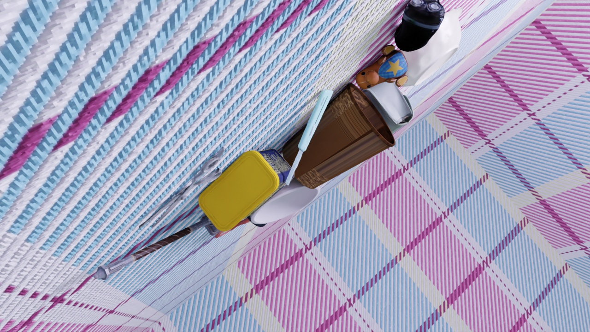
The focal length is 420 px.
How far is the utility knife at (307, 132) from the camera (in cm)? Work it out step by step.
Opposite edges: (329, 90), (285, 183)
Actual span across the line of sight ≈ 16.3 cm
Span in the image = √((329 - 285)² + (183 - 90)²) = 103 px
Distance = focal length · actual span / span in the image = 420 · 16.3 / 103 = 66.5 cm
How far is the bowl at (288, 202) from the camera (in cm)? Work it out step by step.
Opposite edges: (249, 219), (320, 188)
Actual span across the line of sight ≈ 15.4 cm
Span in the image = √((320 - 249)² + (219 - 188)²) = 77 px
Distance = focal length · actual span / span in the image = 420 · 15.4 / 77 = 84.0 cm
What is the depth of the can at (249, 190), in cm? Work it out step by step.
Opposite edges: (207, 217), (279, 153)
Actual span across the line of sight ≈ 16.3 cm
Span in the image = √((279 - 207)² + (217 - 153)²) = 96 px
Distance = focal length · actual span / span in the image = 420 · 16.3 / 96 = 71.3 cm
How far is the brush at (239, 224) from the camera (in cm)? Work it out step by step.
Opposite edges: (214, 236), (249, 219)
Actual span across the line of sight ≈ 9.8 cm
Span in the image = √((249 - 214)² + (236 - 219)²) = 39 px
Distance = focal length · actual span / span in the image = 420 · 9.8 / 39 = 105.5 cm
